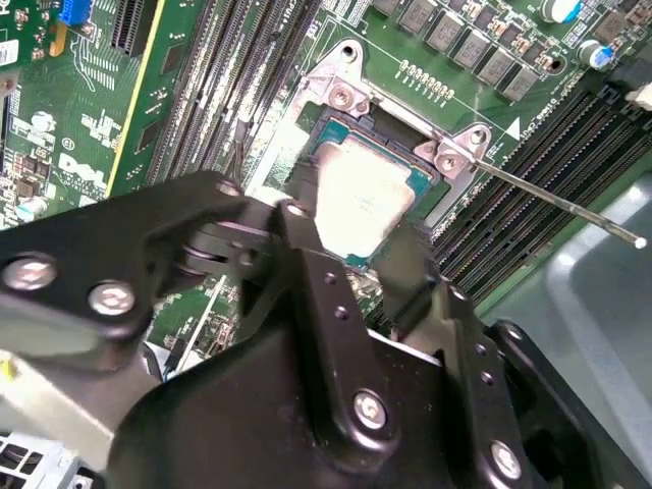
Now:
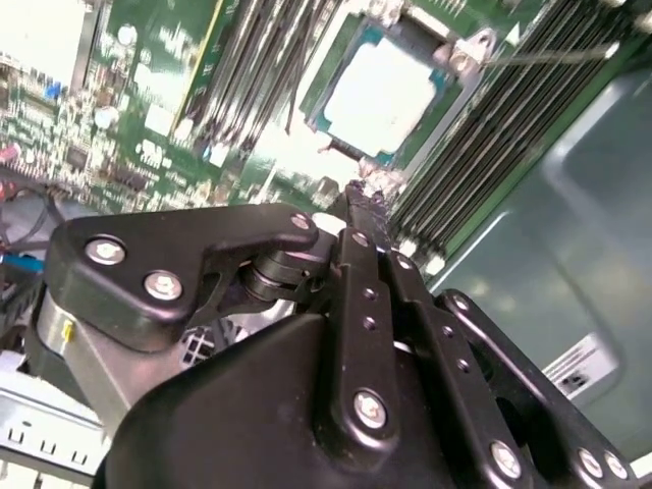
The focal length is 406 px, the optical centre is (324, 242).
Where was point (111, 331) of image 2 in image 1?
on the gripper
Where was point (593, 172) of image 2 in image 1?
[608, 305]
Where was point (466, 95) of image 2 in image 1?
[455, 194]
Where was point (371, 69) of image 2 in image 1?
[336, 170]
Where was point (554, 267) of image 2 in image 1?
hidden
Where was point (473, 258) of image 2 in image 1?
hidden
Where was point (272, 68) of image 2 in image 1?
[217, 162]
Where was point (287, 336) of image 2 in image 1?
on the gripper
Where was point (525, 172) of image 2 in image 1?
[526, 275]
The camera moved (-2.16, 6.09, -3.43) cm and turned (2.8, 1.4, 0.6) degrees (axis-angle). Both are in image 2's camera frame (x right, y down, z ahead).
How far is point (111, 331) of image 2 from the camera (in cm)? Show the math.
In image 1: it moves with the camera, so can't triangulate
Estimated depth ≈ 6.8 cm
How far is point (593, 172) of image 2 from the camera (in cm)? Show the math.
In image 1: (608, 305)
Lens distortion: small
Corrected for the turn = (608, 305) rotated by (-2.8, -1.4, -0.6) degrees = (597, 321)
Parallax in y = 321 - 172 = 149 px
Pixels from centre = 321 - 242 = 79 px
Depth = (focal length · move down - pixels from centre · move ahead) / parallax = (406 · 6.09 - 79 · (-3.43)) / 149 = (2472.54 - (-270.97)) / 149 = 2743.51 / 149 = 18.4 cm
